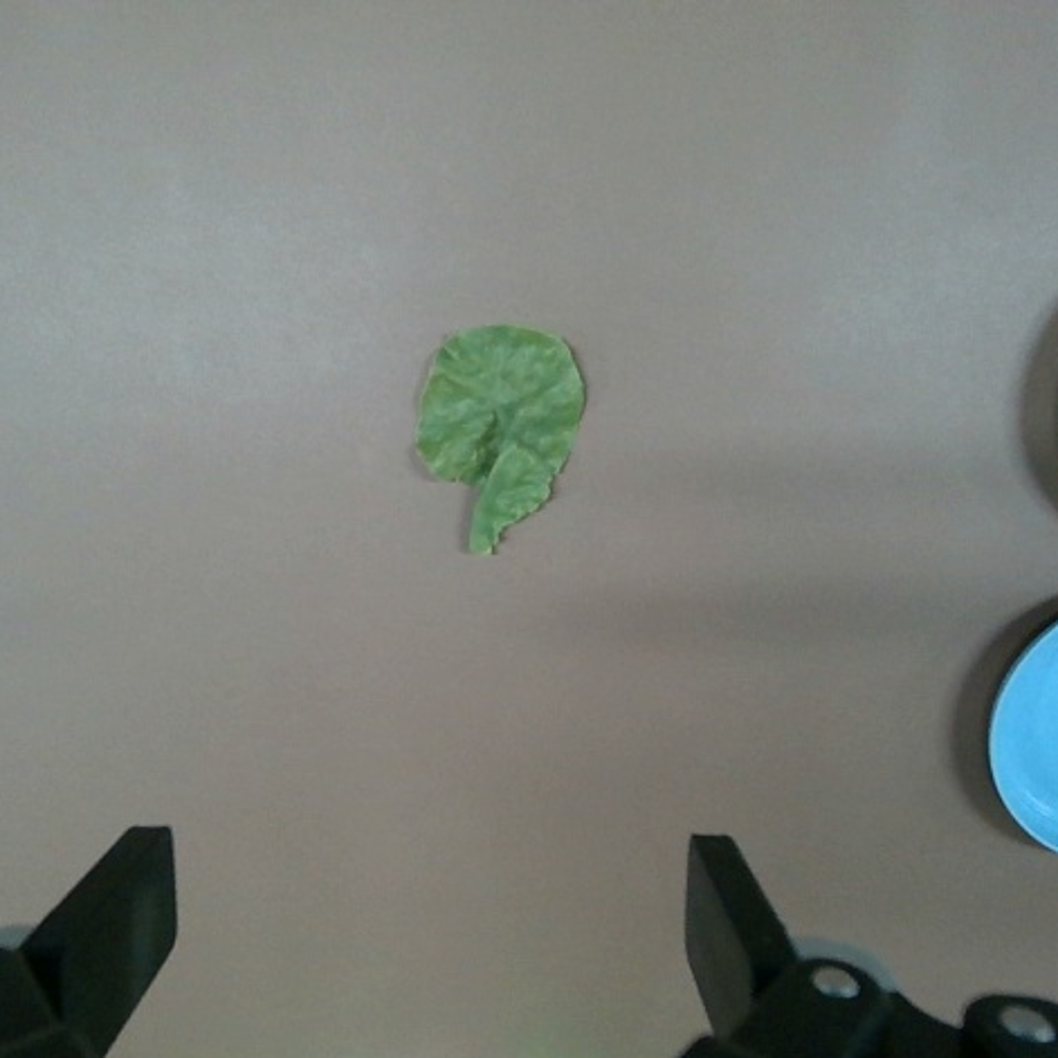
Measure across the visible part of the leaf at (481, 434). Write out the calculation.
Actual size ≈ 9.8 cm
Endpoints: (420, 417), (565, 458)
Size in pixels = √((565 − 420)² + (458 − 417)²) = 151 px
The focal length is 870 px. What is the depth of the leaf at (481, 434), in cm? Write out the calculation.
Distance from the camera = focal length × actual size / size in pixels = 870 × 9.8 / 151 = 56.5 cm
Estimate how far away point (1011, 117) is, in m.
0.531
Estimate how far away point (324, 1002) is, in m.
0.650
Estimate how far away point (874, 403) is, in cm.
56.4
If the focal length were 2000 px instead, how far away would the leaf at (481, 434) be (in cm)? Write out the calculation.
Distance from the camera = focal length × actual size / size in pixels = 2000 × 9.8 / 151 = 129.8 cm
